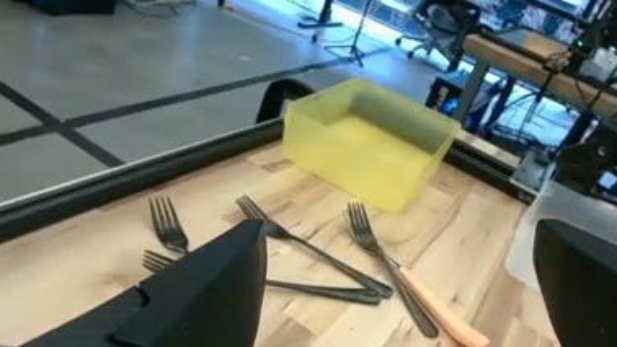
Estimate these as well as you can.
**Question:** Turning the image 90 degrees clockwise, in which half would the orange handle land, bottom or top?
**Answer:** Bottom.

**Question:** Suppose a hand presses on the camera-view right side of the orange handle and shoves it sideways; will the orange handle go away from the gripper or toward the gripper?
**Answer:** Toward the gripper.

